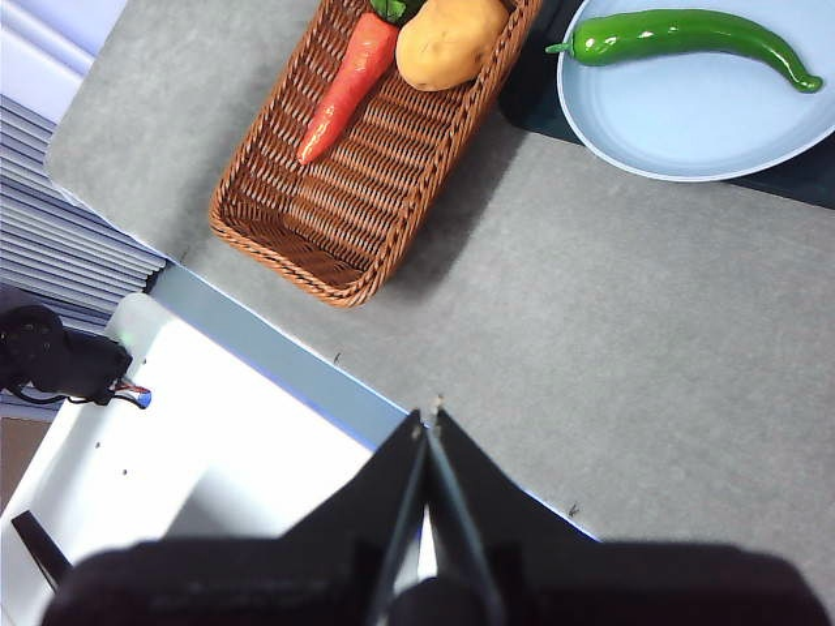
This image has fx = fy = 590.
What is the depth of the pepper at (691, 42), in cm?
36.9
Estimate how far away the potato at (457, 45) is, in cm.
43.9
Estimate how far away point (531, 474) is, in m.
0.39
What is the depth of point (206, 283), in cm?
56.3
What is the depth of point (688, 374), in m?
0.37
